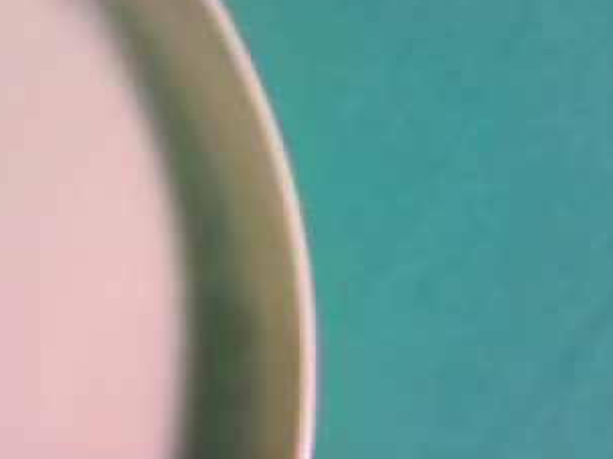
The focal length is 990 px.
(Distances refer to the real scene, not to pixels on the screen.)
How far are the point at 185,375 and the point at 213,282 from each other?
0.040 feet

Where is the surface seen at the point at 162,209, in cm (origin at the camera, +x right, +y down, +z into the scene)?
(-1.8, -0.3, 12.5)

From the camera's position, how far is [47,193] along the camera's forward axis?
0.123 m

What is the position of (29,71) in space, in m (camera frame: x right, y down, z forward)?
(-0.035, -0.020, 0.124)

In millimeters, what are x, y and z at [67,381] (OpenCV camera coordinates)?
(-29, 19, 120)

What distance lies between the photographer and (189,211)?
0.125m

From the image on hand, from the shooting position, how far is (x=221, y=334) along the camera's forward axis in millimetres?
124

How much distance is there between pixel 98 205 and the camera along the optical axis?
0.405ft

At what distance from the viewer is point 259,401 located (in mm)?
123

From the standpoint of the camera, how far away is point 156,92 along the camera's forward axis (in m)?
0.127

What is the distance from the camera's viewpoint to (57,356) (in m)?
0.120

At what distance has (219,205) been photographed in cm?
12.6

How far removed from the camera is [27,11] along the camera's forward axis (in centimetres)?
12.6
